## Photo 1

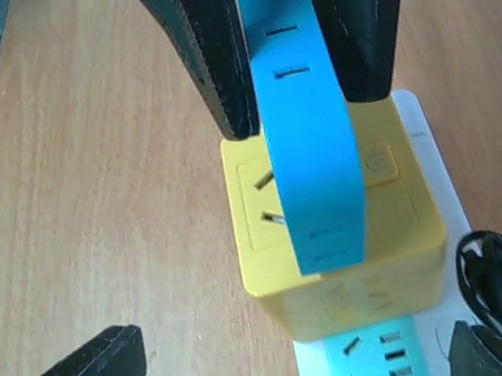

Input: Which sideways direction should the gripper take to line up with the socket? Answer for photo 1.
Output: right
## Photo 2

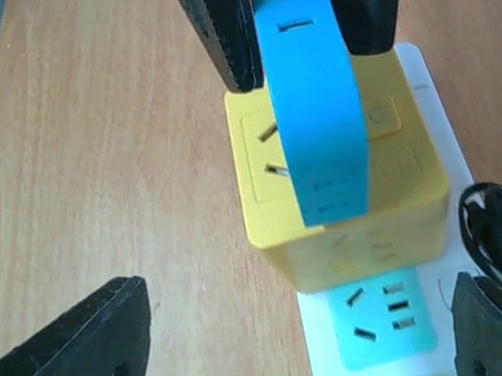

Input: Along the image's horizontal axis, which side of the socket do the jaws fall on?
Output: left
